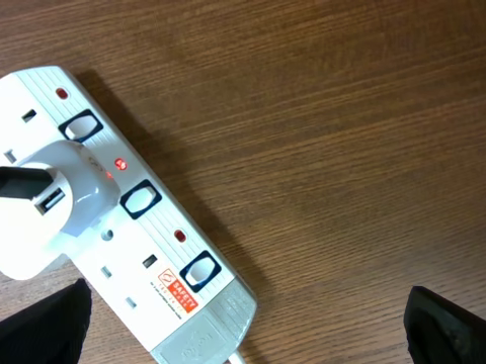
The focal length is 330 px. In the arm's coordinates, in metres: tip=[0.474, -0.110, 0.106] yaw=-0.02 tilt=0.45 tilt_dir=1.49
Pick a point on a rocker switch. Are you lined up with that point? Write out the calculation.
Rocker switch: pixel (138, 199)
Where the gripper would land: (243, 238)
Error right in the image ≈ -0.061 m
Error up in the image ≈ 0.026 m
Image right, in the arm's axes = (cos(yaw), sin(yaw)) = (cos(-0.02), sin(-0.02)) = (1.000, -0.020)
Image up, in the arm's axes = (-sin(yaw), cos(yaw)) = (0.020, 1.000)
Move = error right * image right + error up * image up = -0.061 * (1.000, -0.020) + 0.026 * (0.020, 1.000) = (-0.060, 0.027) m
Goal = tip + move = (0.474, -0.110) + (-0.060, 0.027) = (0.414, -0.083) m
Distance to move = sqrt((-0.060)^2 + 0.027^2) = 0.066 m
Lined up (within 0.02 m)? 0.066 >= 0.02, so no
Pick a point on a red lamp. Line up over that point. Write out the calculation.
Red lamp: pixel (119, 164)
Where the gripper would land: (243, 238)
Error right in the image ≈ -0.072 m
Error up in the image ≈ 0.047 m
Image right, in the arm's axes = (cos(yaw), sin(yaw)) = (cos(-0.02), sin(-0.02)) = (1.000, -0.020)
Image up, in the arm's axes = (-sin(yaw), cos(yaw)) = (0.020, 1.000)
Move = error right * image right + error up * image up = -0.072 * (1.000, -0.020) + 0.047 * (0.020, 1.000) = (-0.071, 0.048) m
Goal = tip + move = (0.474, -0.110) + (-0.071, 0.048) = (0.403, -0.062) m
Distance to move = sqrt((-0.071)^2 + 0.048^2) = 0.086 m
Lined up already (within 0.02 m)? 0.086 >= 0.02, so no
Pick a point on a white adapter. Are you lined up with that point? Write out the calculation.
White adapter: pixel (23, 228)
Where the gripper would land: (243, 238)
Error right in the image ≈ -0.105 m
Error up in the image ≈ 0.014 m
Image right, in the arm's axes = (cos(yaw), sin(yaw)) = (cos(-0.02), sin(-0.02)) = (1.000, -0.020)
Image up, in the arm's axes = (-sin(yaw), cos(yaw)) = (0.020, 1.000)
Move = error right * image right + error up * image up = -0.105 * (1.000, -0.020) + 0.014 * (0.020, 1.000) = (-0.105, 0.016) m
Goal = tip + move = (0.474, -0.110) + (-0.105, 0.016) = (0.369, -0.094) m
Distance to move = sqrt((-0.105)^2 + 0.016^2) = 0.106 m
Lined up (within 0.02 m)? 0.106 >= 0.02, so no
